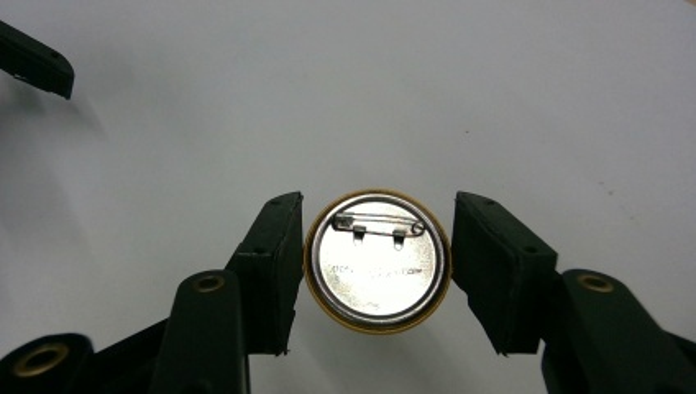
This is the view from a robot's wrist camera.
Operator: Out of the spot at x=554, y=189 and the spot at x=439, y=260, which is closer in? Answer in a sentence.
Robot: Between the spot at x=439, y=260 and the spot at x=554, y=189, the nearer to the camera turns out to be the spot at x=439, y=260.
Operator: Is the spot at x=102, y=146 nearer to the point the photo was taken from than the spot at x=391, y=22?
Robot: yes
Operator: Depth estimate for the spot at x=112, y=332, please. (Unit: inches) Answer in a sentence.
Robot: From where the picture was taken, the spot at x=112, y=332 is about 5.6 inches away.
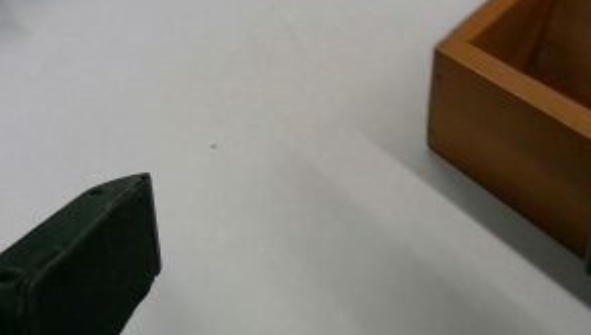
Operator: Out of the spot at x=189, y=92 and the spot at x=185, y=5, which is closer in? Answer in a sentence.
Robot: Between the spot at x=185, y=5 and the spot at x=189, y=92, the nearer to the camera turns out to be the spot at x=189, y=92.
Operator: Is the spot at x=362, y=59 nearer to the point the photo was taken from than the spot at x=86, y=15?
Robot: yes
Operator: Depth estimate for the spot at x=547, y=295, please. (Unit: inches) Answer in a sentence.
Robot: From where the picture was taken, the spot at x=547, y=295 is about 5.0 inches away.
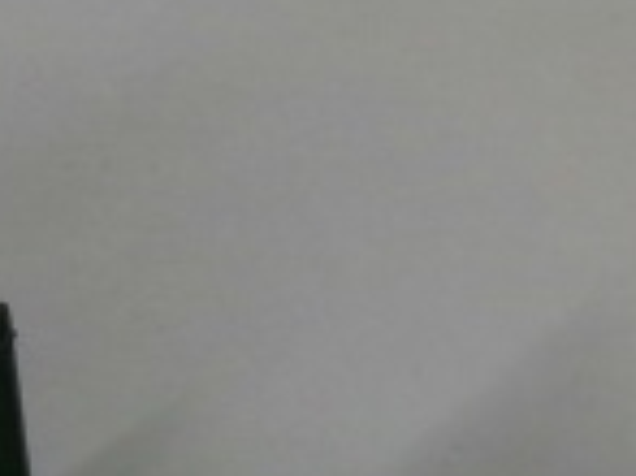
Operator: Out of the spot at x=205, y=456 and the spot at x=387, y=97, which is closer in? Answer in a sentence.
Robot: Between the spot at x=387, y=97 and the spot at x=205, y=456, the nearer to the camera turns out to be the spot at x=205, y=456.
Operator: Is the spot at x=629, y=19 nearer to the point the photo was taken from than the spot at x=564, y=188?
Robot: no
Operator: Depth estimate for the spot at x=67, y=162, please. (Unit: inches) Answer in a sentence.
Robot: From where the picture was taken, the spot at x=67, y=162 is about 5.7 inches away.
